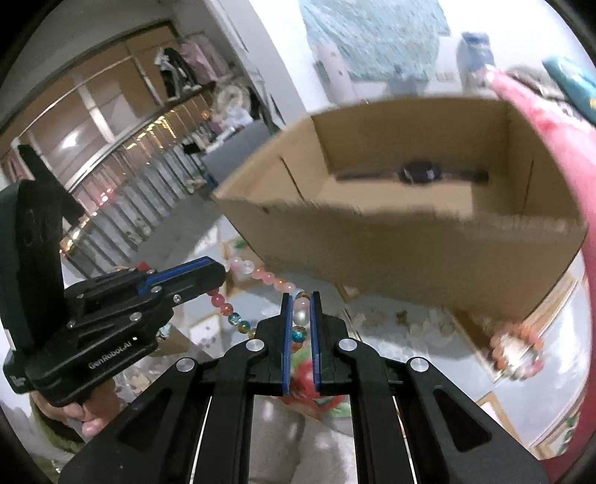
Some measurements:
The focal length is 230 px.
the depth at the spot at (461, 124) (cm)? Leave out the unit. 20.2
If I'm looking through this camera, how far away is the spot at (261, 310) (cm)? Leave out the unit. 23.7
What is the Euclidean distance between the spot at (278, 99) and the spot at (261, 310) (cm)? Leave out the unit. 203.5
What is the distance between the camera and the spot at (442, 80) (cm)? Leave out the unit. 136.3
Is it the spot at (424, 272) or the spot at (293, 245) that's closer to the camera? spot at (424, 272)
